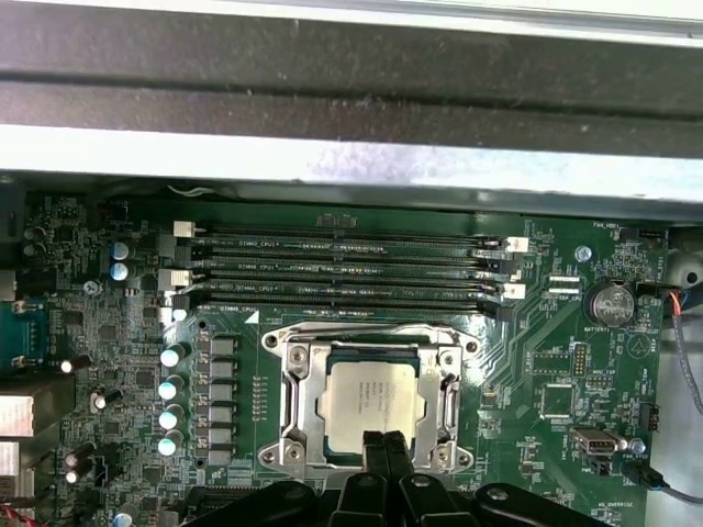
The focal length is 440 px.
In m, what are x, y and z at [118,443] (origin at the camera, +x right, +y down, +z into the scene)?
(-0.109, 0.081, 0.202)

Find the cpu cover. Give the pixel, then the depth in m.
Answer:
(449, 368), 0.202 m

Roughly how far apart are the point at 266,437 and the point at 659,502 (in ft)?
0.69

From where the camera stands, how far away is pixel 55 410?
185 mm

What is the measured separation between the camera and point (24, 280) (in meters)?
0.18

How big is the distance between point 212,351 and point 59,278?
0.255 feet

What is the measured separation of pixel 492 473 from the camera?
0.21 meters

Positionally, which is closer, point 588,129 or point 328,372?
point 588,129

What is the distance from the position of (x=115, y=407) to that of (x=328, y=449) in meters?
0.10

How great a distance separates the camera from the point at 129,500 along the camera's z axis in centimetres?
20.4

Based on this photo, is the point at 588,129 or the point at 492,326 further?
the point at 492,326

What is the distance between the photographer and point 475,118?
2.05 inches

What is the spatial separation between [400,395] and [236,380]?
7.6 centimetres

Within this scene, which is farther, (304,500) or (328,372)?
(328,372)

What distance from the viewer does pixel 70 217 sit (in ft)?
0.64

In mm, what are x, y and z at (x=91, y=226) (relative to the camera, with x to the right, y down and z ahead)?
(-105, -17, 175)

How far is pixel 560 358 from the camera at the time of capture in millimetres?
211

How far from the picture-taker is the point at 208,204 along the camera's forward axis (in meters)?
0.20
